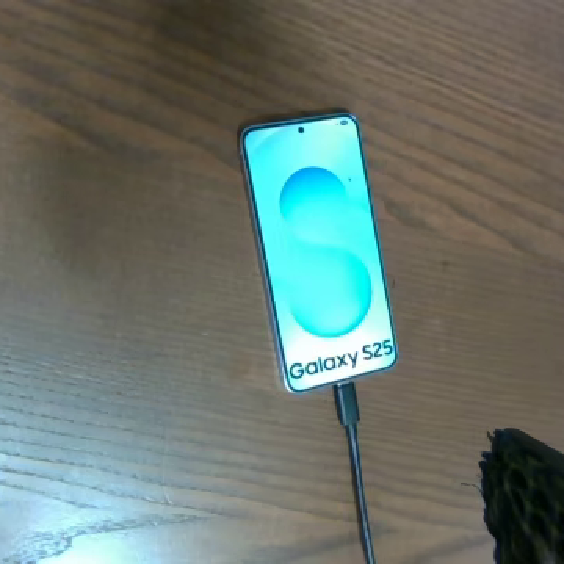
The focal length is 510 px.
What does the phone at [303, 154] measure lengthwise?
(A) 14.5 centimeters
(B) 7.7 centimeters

(A)

